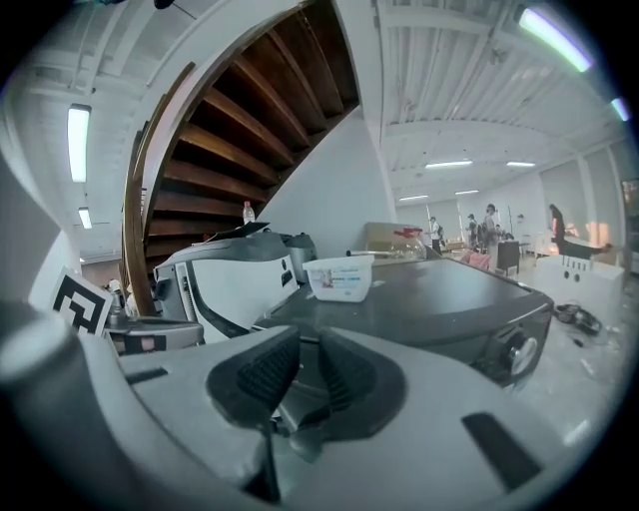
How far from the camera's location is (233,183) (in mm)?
1260

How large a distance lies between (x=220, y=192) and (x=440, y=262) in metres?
1.634

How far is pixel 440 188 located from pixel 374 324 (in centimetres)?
536.2

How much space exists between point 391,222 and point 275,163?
1.418 m

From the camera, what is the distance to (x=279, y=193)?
1.707 m

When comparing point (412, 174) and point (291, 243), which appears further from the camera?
point (412, 174)

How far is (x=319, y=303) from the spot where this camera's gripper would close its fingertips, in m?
0.253

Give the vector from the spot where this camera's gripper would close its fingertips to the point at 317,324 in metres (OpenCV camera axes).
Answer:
(0.016, 0.071, 0.149)

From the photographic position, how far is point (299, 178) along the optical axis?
163.1 cm

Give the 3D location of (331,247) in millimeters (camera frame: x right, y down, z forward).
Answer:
(220, -97, 1665)

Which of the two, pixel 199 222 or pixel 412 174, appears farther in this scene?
pixel 412 174

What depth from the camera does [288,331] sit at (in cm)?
9.7

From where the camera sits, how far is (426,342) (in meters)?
0.148

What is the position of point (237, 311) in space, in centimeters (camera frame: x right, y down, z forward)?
(-26.4, 19.8, 48.1)

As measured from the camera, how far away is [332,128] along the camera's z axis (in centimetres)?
140.7

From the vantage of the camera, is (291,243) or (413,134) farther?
(413,134)

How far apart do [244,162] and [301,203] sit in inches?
29.42

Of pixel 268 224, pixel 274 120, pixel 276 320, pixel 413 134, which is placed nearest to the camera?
pixel 276 320

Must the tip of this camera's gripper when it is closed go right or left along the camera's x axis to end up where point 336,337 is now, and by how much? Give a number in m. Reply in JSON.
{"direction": "right", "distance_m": 0.023}

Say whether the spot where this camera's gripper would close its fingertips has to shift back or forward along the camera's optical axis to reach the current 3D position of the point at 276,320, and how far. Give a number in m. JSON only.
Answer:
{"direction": "forward", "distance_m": 0.186}

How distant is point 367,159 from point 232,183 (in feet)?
4.749

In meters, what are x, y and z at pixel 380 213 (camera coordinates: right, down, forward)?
(0.742, -0.461, 1.512)

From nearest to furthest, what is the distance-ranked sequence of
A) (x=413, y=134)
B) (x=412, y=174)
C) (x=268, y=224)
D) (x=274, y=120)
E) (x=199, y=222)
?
(x=268, y=224) → (x=274, y=120) → (x=199, y=222) → (x=413, y=134) → (x=412, y=174)

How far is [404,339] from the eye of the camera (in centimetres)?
16.5

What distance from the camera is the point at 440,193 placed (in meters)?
3.485

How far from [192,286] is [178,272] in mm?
97

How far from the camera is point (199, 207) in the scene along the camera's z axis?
44.52 inches
